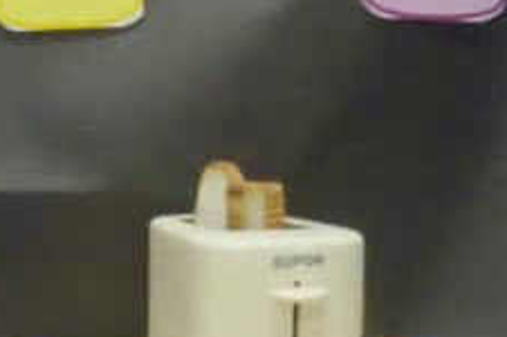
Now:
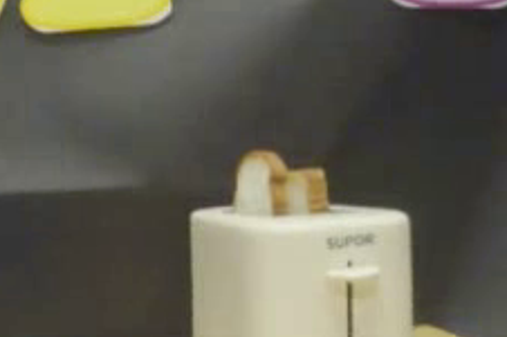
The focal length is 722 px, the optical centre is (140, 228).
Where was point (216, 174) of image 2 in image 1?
[180, 181]
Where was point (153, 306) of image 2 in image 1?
[111, 310]
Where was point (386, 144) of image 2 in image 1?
[355, 158]
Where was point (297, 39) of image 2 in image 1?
[269, 47]
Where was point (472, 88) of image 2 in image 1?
[446, 104]
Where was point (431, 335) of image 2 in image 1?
out of view
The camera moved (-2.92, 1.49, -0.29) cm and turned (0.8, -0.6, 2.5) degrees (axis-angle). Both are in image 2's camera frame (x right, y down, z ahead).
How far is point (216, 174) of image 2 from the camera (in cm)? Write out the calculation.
Same point in image 1: (180, 181)
Lens distortion: too large to triangulate
Depth ≈ 68.9 cm
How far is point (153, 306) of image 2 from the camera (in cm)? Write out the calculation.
Same point in image 1: (111, 310)
Lens distortion: too large to triangulate
Depth ≈ 71.8 cm
